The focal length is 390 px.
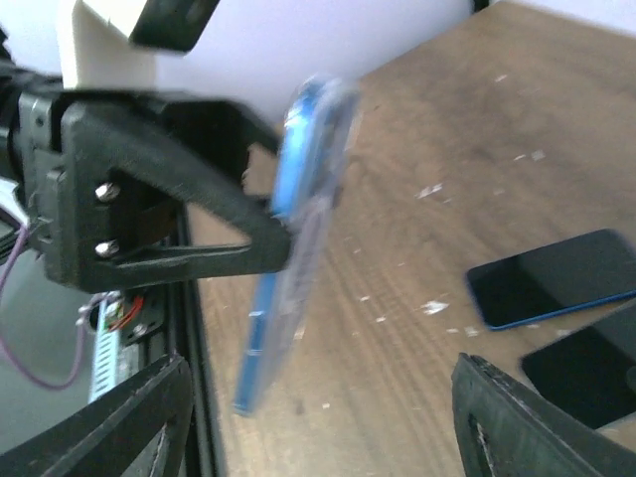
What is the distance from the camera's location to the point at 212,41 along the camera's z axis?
675mm

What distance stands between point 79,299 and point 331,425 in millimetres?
492

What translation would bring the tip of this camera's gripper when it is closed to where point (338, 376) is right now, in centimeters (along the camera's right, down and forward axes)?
(2.1, 10.4, 29.4)

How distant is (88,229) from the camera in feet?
0.43

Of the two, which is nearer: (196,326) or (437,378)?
(437,378)

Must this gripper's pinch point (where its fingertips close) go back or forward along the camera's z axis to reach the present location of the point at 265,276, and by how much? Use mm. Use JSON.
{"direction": "forward", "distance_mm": 47}

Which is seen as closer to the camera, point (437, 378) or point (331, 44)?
point (437, 378)

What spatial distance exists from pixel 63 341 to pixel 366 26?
758 mm

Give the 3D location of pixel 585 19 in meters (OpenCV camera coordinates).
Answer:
(0.419, -0.341, 0.597)

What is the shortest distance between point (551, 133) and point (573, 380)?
314 mm

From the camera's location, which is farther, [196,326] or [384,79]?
[384,79]

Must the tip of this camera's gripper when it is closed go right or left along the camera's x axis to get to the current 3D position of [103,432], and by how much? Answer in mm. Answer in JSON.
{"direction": "left", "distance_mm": 35}

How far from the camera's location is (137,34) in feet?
0.46

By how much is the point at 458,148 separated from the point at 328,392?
35.9 cm

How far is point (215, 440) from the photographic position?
1.295ft

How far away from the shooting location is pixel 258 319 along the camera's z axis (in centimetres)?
14.9

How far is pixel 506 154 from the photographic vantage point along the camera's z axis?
48.8 cm

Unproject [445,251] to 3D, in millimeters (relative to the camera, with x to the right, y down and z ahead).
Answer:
(145, 15, 432)

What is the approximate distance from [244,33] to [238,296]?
47.4 cm

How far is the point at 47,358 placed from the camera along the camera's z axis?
572 mm

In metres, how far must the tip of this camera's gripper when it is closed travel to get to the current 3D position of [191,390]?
0.03

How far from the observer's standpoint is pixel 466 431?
0.08 meters

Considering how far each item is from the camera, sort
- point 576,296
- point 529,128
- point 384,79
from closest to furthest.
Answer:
point 576,296, point 529,128, point 384,79

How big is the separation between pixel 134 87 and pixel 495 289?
0.35 metres

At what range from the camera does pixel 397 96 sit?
0.66m

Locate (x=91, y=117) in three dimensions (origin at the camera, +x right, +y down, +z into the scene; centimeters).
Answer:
(-6.9, -3.7, 11.8)

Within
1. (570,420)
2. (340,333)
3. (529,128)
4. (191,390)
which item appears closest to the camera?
(570,420)
